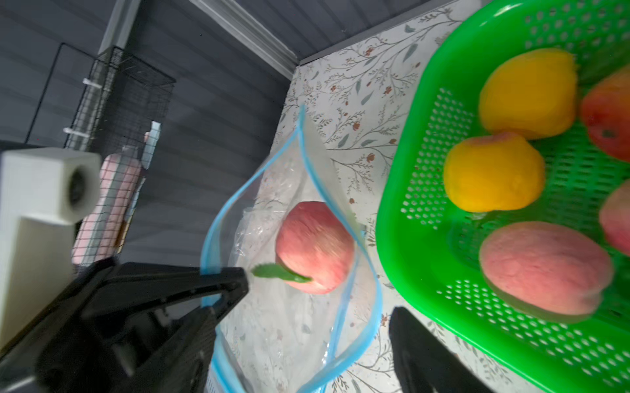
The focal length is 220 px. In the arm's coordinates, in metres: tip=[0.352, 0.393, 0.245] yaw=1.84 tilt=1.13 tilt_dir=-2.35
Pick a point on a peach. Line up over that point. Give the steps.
Peach: at (543, 265)
Where the gripper would land: (421, 313)
Offset right in the image ~ 0.077 m
Offset up in the image ~ 0.030 m
Image right, in the arm's axes = (cos(yaw), sin(yaw)) = (cos(1.84), sin(1.84)) = (-0.266, 0.964)
Image up, in the arm's axes = (-sin(yaw), cos(yaw)) = (-0.964, -0.266)
Move = offset right * image right + offset up * image up = 0.077 * (-0.266, 0.964) + 0.030 * (-0.964, -0.266) = (-0.049, 0.066) m
New position = tip + move = (0.352, 0.393) + (-0.049, 0.066) = (0.303, 0.459) m
Length of the move = sqrt((-0.049)**2 + 0.066**2) = 0.082 m
Lined up to begin with (within 0.02 m)? 0.082 >= 0.02, so no
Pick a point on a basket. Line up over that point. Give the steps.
Basket: at (497, 29)
Where the gripper would land: (421, 313)
Offset right in the image ~ 0.109 m
Offset up in the image ~ 0.214 m
Image right, in the arm's axes = (cos(yaw), sin(yaw)) = (cos(1.84), sin(1.84)) = (-0.266, 0.964)
Image up, in the arm's axes = (-sin(yaw), cos(yaw)) = (-0.964, -0.266)
Move = offset right * image right + offset up * image up = 0.109 * (-0.266, 0.964) + 0.214 * (-0.964, -0.266) = (-0.235, 0.048) m
New position = tip + move = (0.352, 0.393) + (-0.235, 0.048) = (0.117, 0.441) m
Length of the move = sqrt((-0.235)**2 + 0.048**2) = 0.240 m
Lined up to begin with (within 0.02 m)? 0.240 >= 0.02, so no
